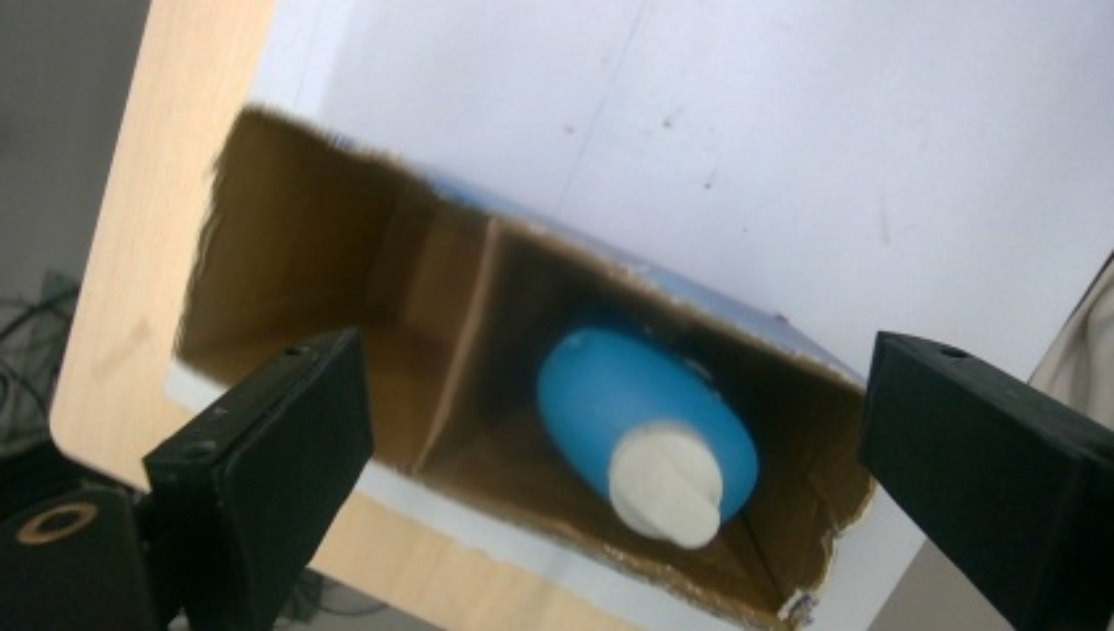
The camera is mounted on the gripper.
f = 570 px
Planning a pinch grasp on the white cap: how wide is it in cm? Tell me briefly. The real-world width of the white cap is close to 3.2 centimetres.
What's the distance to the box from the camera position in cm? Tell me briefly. From the viewpoint of this photo, the box is 31.1 centimetres away.
